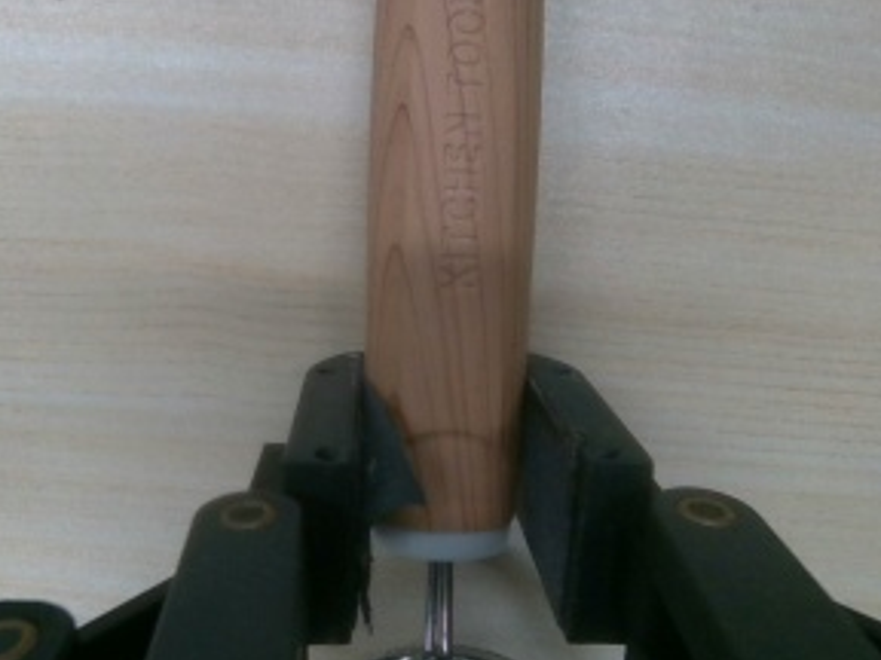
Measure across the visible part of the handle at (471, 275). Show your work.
Real size: about 2.0 cm
Opposite edges: (369, 272), (528, 278)
Size in the image = sqrt((528 - 369)^2 + (278 - 272)^2) = 159 px
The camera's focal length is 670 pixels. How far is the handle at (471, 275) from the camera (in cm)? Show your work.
Distance = focal length * real size / size in the image = 670 * 2.0 / 159 = 8.4 cm
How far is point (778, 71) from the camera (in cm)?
10.4
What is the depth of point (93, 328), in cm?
11.8
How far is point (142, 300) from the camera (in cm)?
11.7
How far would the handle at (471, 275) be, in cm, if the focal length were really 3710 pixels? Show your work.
Distance = focal length * real size / size in the image = 3710 * 2.0 / 159 = 46.7 cm
